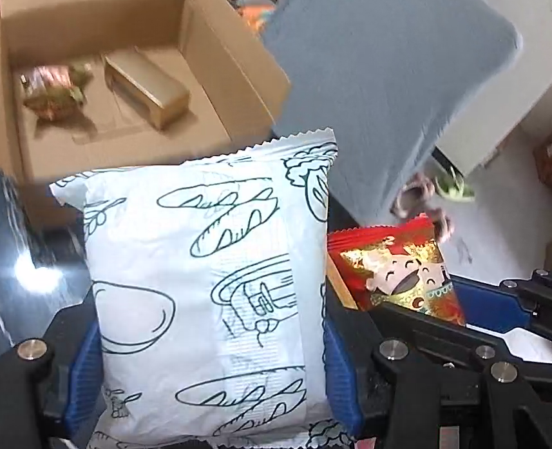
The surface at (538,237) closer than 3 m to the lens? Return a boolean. True
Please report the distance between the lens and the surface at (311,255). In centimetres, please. 10.0
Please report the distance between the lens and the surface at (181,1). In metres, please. 0.427
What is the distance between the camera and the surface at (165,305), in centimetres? 8.9
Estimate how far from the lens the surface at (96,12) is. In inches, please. 14.8
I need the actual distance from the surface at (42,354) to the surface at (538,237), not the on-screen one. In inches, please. 88.4
